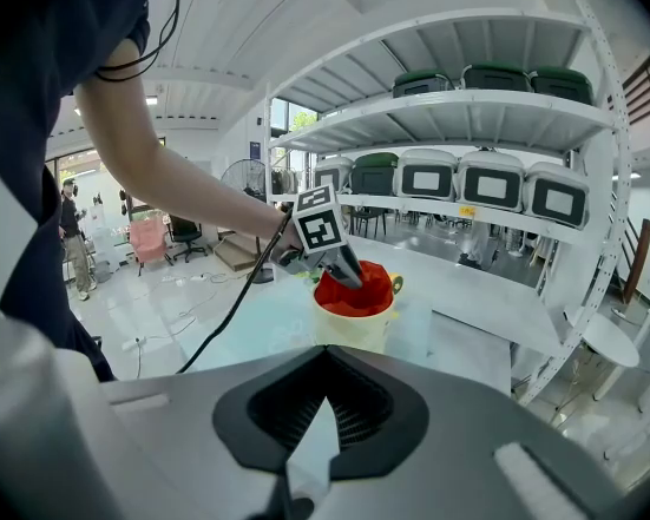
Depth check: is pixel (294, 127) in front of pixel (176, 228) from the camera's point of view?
no
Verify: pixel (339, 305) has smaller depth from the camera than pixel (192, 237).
yes
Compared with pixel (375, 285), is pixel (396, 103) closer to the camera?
no
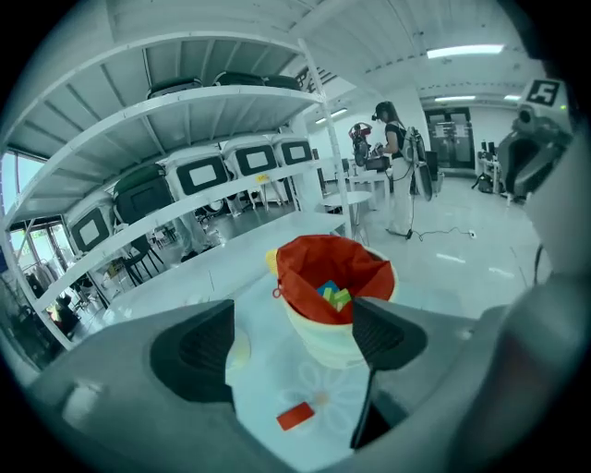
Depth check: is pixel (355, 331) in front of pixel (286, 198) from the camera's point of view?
yes
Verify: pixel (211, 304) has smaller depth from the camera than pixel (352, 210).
yes
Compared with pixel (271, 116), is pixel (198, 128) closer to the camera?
yes
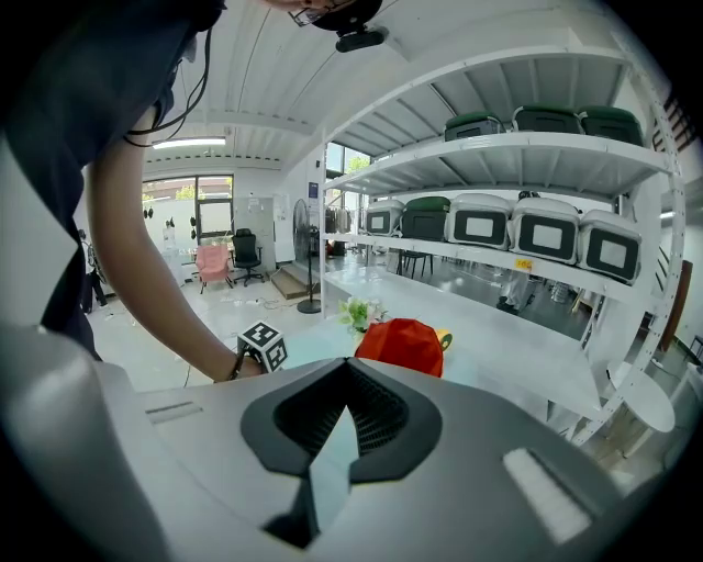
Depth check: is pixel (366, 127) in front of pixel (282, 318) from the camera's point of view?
yes
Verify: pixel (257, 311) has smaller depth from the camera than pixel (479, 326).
no
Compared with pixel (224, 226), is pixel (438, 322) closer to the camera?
yes
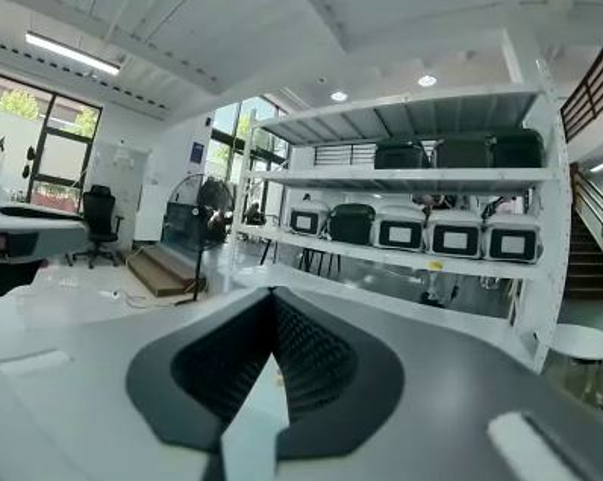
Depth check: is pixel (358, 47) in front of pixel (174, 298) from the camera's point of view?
yes
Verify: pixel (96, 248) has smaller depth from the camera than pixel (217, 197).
yes
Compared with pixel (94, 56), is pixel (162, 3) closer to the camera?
yes
